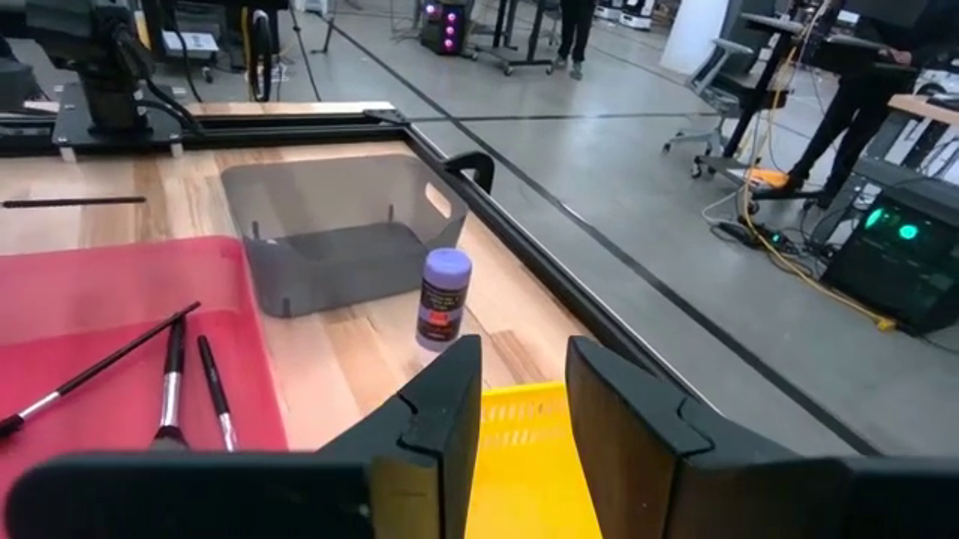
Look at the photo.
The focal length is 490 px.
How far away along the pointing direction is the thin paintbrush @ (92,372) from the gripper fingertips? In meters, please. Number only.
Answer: 0.185
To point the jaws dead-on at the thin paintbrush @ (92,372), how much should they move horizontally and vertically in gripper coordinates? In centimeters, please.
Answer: left: 27.2, down: 12.2
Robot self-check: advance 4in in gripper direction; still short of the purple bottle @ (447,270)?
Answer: yes
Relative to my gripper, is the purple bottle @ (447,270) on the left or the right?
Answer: left
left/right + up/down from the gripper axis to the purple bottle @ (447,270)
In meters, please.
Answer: left: 0.033, down: 0.063
